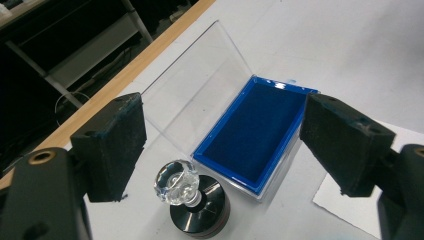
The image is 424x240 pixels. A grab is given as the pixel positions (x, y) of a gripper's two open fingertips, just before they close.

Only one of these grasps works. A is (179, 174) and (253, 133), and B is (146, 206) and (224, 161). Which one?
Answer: B

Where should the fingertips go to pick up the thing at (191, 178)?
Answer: [[174, 222], [202, 165]]

